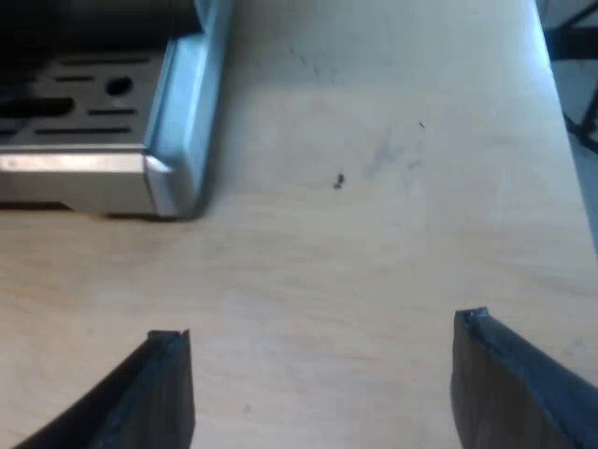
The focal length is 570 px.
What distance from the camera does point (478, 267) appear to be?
364 millimetres

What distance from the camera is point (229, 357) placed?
34.6 cm

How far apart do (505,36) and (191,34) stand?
25.4 centimetres

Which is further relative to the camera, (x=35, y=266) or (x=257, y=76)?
(x=257, y=76)

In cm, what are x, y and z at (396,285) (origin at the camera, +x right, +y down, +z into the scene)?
(5.7, 3.2, 36.2)

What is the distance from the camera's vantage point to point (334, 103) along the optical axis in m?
0.448

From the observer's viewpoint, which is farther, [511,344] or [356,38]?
[356,38]

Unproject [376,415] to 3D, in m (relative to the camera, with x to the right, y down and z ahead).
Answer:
(0.038, 0.101, 0.321)

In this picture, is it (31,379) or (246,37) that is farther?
(246,37)

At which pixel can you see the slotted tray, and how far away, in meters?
[84,103], 0.388 meters

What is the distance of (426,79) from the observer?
1.486 feet

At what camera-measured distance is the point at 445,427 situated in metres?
0.315

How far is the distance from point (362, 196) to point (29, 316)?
0.233 m

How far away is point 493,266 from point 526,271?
0.065 ft

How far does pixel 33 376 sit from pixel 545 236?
332 millimetres

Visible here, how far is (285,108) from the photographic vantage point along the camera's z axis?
44.9 centimetres

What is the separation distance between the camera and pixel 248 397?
1.092ft

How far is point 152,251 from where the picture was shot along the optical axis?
0.390 metres

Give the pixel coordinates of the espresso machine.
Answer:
(173, 139)
